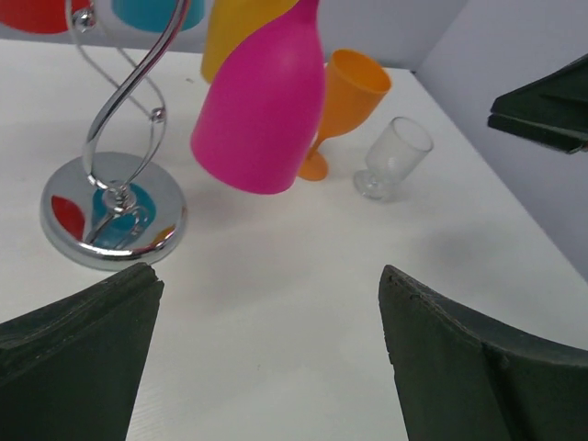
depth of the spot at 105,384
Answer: Approximately 0.102 m.
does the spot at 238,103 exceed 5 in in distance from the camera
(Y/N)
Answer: Y
